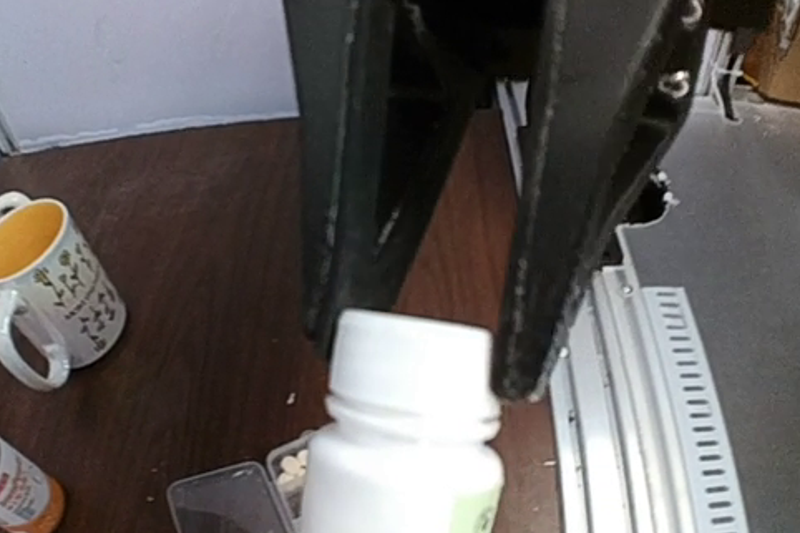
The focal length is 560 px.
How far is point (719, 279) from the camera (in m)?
0.420
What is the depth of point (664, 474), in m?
0.326
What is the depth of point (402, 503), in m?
0.067
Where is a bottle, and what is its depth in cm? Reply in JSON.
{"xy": [404, 477], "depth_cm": 6.7}
